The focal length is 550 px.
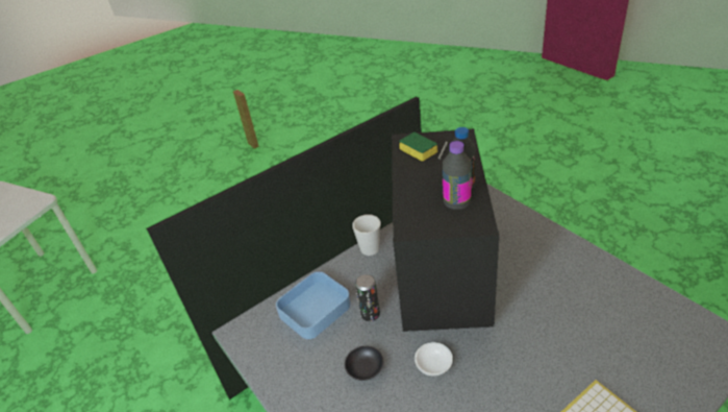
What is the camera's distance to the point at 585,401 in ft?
3.972

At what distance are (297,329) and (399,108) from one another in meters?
0.878

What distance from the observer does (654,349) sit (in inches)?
51.38

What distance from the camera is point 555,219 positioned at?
265.5 centimetres

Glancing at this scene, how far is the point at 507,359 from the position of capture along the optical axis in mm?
1334

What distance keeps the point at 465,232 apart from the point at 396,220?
164 millimetres

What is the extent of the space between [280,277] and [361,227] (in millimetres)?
456

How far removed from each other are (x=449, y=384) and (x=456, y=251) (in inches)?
12.73

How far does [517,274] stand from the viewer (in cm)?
153.7

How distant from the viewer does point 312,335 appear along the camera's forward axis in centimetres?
144.6

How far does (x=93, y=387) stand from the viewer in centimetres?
222.3

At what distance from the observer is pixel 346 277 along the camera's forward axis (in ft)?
5.264

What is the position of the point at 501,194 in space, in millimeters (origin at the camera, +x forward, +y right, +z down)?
(1814, 459, -38)

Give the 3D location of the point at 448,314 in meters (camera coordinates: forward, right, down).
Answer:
(1.385, 0.213, 0.274)

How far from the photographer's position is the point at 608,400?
47.46 inches

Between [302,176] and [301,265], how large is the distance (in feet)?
1.205

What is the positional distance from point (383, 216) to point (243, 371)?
0.932m

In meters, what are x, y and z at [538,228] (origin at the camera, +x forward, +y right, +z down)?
(1.669, 0.538, 0.071)
